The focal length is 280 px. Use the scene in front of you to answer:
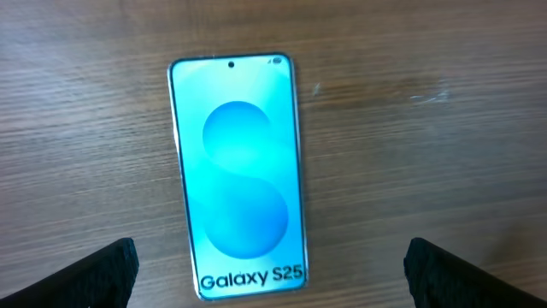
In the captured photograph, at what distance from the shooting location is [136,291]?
173 millimetres

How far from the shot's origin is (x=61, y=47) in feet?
0.50

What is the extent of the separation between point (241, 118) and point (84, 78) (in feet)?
0.30

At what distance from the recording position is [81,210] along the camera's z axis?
0.539 feet

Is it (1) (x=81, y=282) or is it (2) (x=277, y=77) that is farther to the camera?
(2) (x=277, y=77)

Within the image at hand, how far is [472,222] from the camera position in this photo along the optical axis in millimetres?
196

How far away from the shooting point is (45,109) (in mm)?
156

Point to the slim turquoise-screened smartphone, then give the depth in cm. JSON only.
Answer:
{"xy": [237, 174], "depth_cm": 16.6}

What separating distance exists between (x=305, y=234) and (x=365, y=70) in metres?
0.11

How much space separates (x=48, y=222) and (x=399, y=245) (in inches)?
8.81

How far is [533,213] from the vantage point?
20.1 centimetres

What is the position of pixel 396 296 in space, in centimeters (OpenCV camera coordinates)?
(8.7, 10.1, 19.5)

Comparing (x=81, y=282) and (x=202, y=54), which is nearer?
(x=81, y=282)

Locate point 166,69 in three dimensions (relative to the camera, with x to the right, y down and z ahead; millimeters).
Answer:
(-62, -50, 161)

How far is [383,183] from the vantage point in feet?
0.60

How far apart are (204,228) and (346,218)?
0.300 feet

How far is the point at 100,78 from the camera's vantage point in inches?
6.20

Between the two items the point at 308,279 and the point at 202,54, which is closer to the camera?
the point at 202,54
